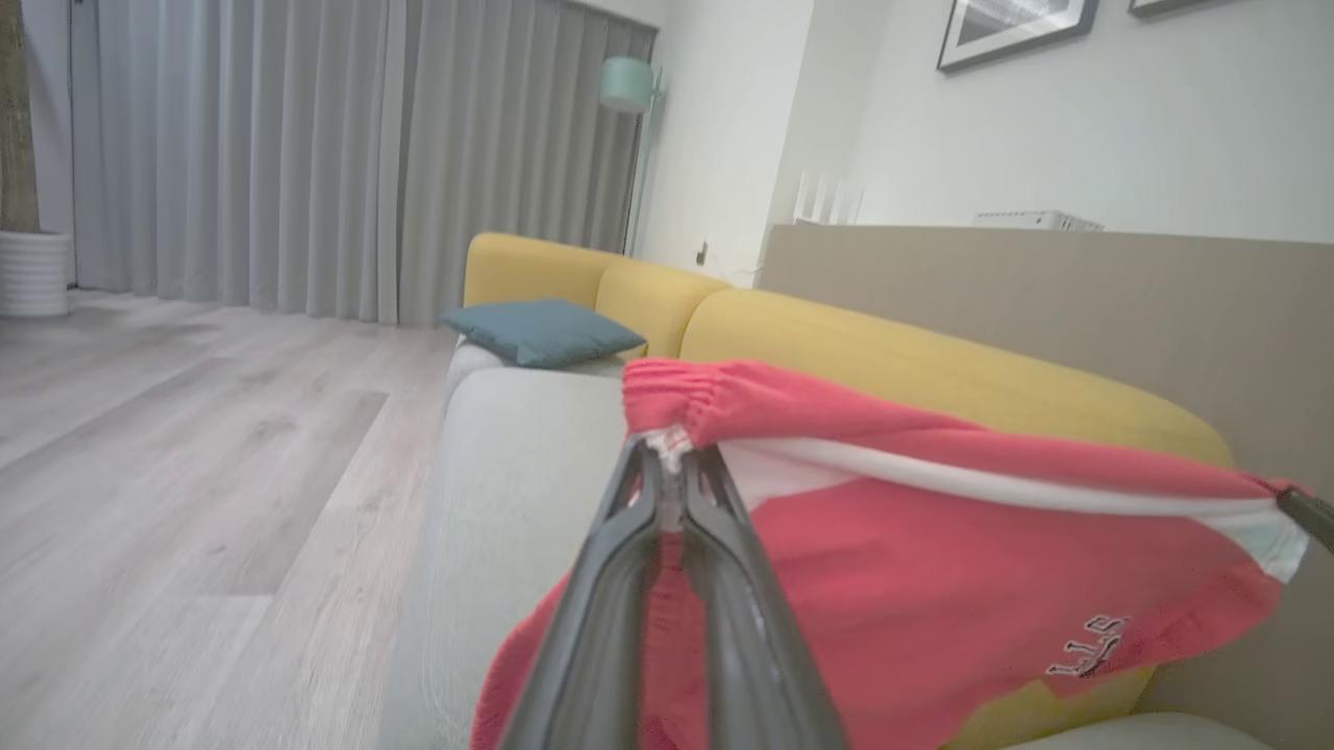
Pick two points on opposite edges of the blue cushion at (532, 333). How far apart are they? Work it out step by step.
Actual size ≈ 54.2 cm
Opposite edges: (462, 333), (636, 333)
Size in the image = 636 - 462 = 174 px
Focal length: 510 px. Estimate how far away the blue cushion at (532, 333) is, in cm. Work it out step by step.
Depth = focal length · actual size / size in the image = 510 · 54.2 / 174 = 158.9 cm
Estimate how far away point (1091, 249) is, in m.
0.780
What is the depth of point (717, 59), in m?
2.281
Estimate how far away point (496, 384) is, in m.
1.209
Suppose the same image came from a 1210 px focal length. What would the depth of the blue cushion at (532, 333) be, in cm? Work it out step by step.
Depth = focal length · actual size / size in the image = 1210 · 54.2 / 174 = 376.9 cm
